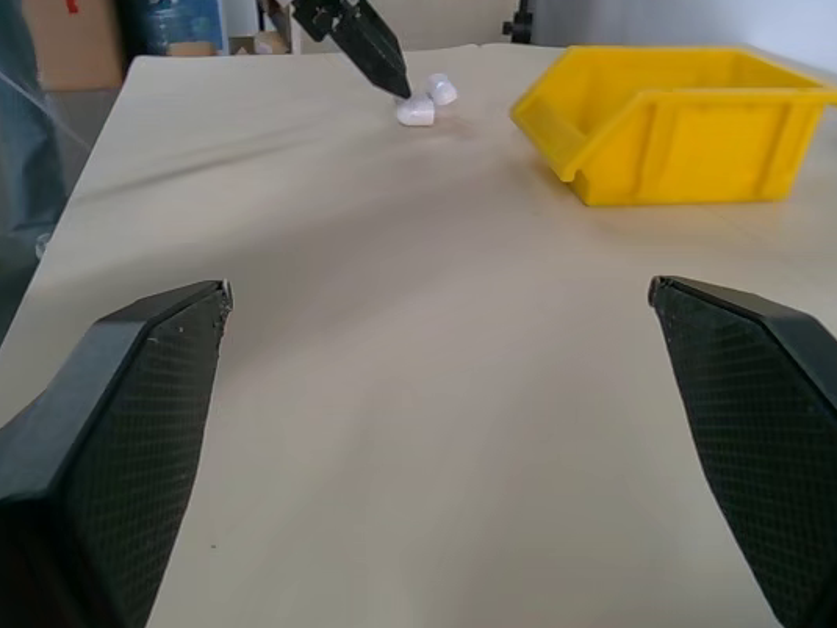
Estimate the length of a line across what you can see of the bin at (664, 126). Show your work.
Physical size ≈ 18.7 cm
Endpoints: (518, 126), (815, 126)
Size in the image = 815 - 518 = 297 px
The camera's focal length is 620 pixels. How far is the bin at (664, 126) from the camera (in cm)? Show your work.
Depth = focal length · physical size / size in the image = 620 · 18.7 / 297 = 39.0 cm
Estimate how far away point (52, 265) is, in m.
0.325
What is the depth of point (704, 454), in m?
0.085
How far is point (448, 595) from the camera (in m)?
0.176
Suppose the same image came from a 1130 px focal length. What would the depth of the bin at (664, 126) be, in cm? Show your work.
Depth = focal length · physical size / size in the image = 1130 · 18.7 / 297 = 71.1 cm
